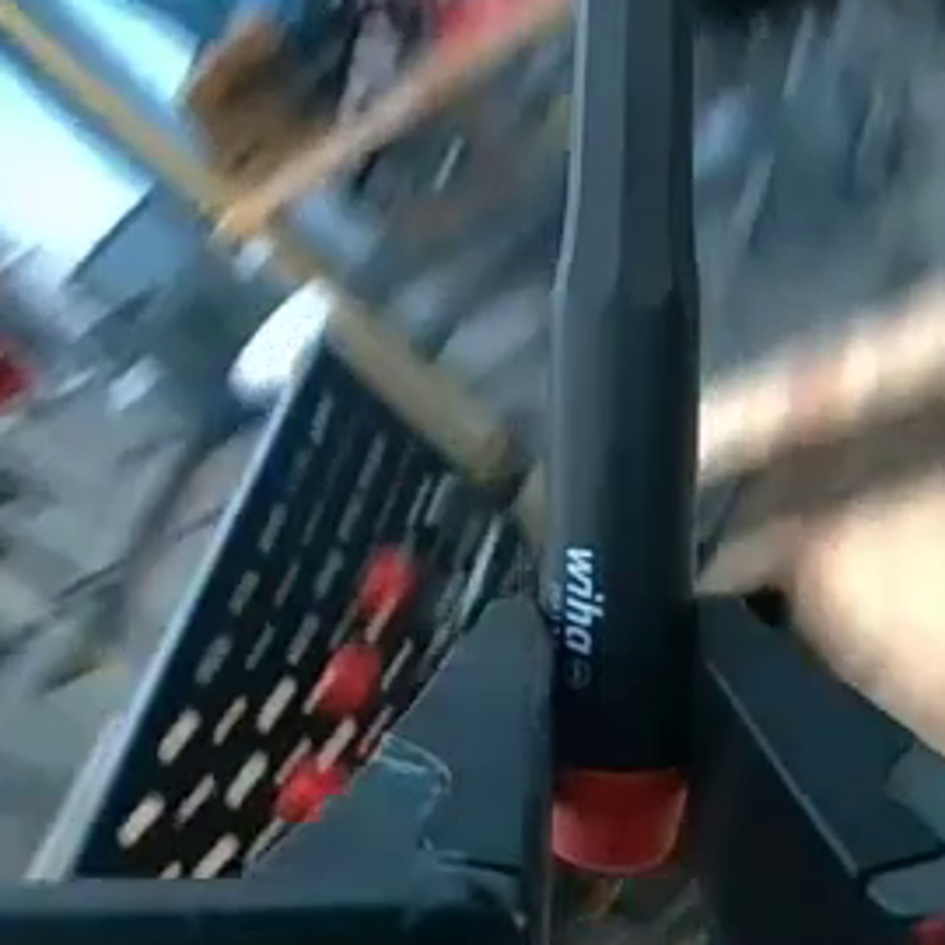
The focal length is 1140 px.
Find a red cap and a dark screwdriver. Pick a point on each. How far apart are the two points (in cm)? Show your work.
Red cap: pixel (617, 810), depth: about 9.6 cm
Dark screwdriver: pixel (628, 292), depth: about 9.8 cm
Gap across the image: about 4.4 cm
Depth gap = 9.8 - 9.6 = 0.2 cm
Distance = sqrt(gap across the image^2 + depth gap^2) = sqrt(4.4^2 + 0.2^2) = 4.4 cm
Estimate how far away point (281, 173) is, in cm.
246.9
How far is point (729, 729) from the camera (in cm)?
8.5
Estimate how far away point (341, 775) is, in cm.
34.8
